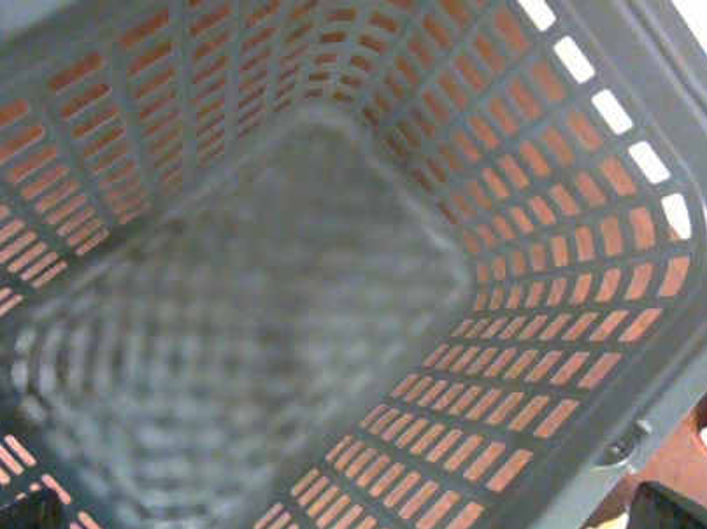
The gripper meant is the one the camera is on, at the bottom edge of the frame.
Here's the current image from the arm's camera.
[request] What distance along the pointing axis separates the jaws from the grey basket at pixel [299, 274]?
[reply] 36.6 centimeters
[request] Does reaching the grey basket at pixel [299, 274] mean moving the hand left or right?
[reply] left
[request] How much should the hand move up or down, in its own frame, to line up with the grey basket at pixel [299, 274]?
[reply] down 10.3 centimeters
